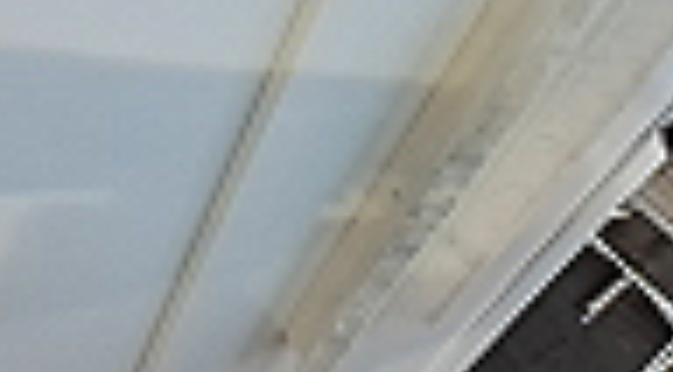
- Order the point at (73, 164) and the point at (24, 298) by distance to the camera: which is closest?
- The point at (73, 164).
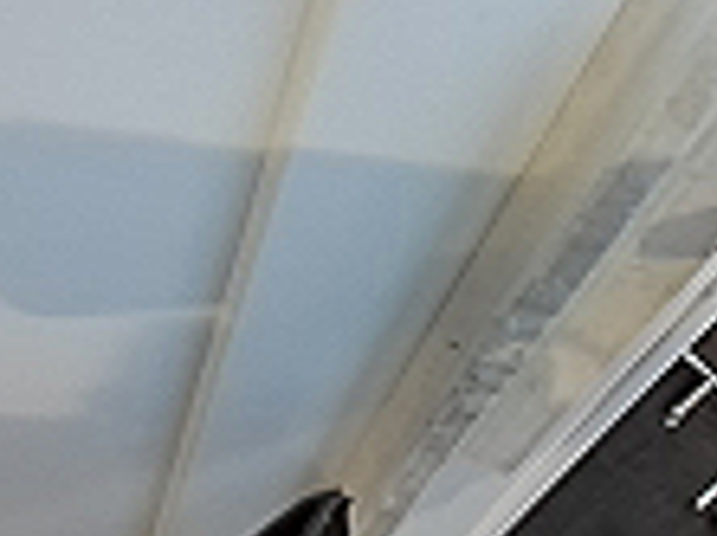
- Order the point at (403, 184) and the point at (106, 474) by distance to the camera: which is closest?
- The point at (403, 184).
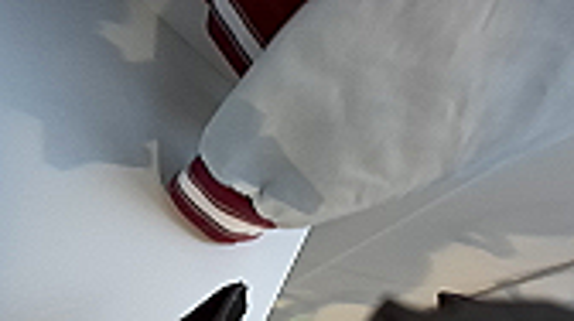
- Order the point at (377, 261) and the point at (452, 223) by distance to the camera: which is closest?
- The point at (452, 223).
